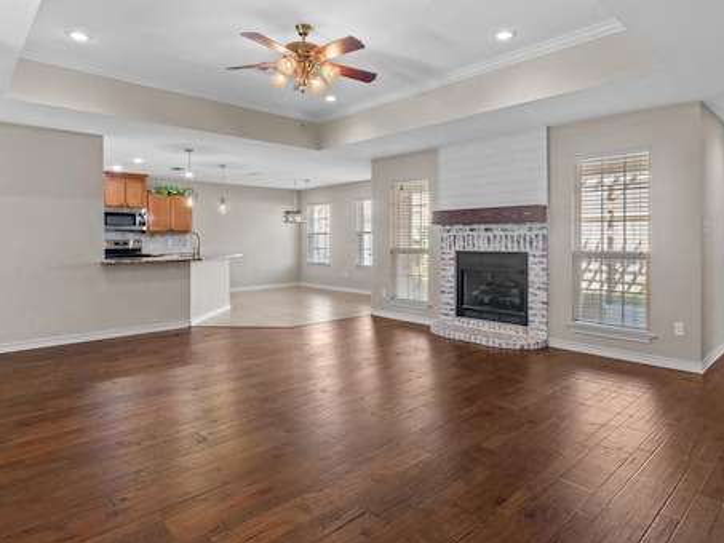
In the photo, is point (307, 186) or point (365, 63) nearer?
point (365, 63)

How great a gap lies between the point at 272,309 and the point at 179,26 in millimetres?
5430

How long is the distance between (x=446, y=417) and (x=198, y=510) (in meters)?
1.77

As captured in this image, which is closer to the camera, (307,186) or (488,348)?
(488,348)

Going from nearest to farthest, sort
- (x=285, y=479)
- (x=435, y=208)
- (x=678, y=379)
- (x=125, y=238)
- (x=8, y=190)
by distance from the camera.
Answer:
(x=285, y=479), (x=678, y=379), (x=8, y=190), (x=435, y=208), (x=125, y=238)

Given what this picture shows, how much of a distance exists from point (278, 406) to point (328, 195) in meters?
8.44

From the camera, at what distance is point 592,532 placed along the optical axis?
205 centimetres

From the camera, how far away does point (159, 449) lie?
9.51 feet

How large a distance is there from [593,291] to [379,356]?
8.36ft

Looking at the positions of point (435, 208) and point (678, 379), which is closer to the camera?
point (678, 379)

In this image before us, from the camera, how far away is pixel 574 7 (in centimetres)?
332

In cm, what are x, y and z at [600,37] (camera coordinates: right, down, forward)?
(201, -197, 372)

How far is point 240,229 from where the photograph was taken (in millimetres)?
11315

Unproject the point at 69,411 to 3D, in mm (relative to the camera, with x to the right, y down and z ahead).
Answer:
(-2195, 1044, 3545)

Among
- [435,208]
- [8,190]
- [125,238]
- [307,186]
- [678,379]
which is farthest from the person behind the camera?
[307,186]

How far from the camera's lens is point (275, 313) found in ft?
25.8

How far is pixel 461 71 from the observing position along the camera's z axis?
4.64m

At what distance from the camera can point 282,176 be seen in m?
9.60

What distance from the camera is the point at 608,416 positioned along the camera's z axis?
335cm

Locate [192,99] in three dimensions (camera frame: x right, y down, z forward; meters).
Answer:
(-1.98, -2.03, 5.32)

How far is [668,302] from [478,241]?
2332 millimetres

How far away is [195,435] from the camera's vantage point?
3093mm

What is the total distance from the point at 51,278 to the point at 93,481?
392cm
